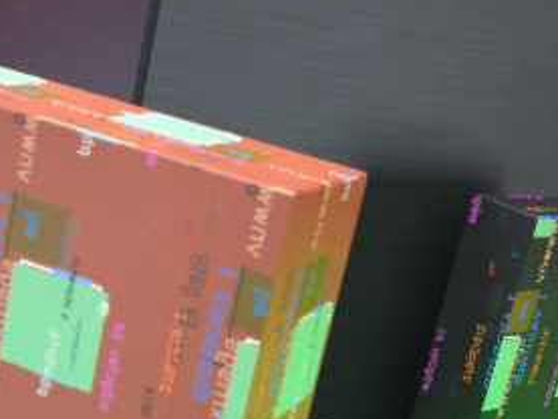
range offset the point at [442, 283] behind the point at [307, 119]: 9.5 centimetres.
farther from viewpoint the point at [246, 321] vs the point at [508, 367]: The point at [508, 367].
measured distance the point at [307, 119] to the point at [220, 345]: 24.0 centimetres.
